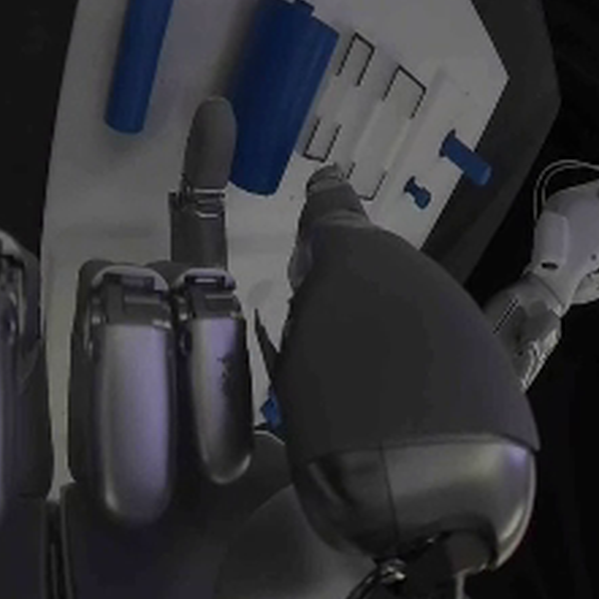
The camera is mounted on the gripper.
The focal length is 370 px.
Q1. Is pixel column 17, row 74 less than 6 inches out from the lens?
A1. yes

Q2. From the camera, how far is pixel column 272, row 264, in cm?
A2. roughly 22.8 centimeters

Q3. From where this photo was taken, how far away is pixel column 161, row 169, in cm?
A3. roughly 14.2 centimeters

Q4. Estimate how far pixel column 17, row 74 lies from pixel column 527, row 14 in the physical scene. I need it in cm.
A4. roughly 42.6 centimeters

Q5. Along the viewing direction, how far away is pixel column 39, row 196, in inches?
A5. roughly 4.5 inches

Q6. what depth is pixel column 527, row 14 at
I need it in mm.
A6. roughly 291 millimeters

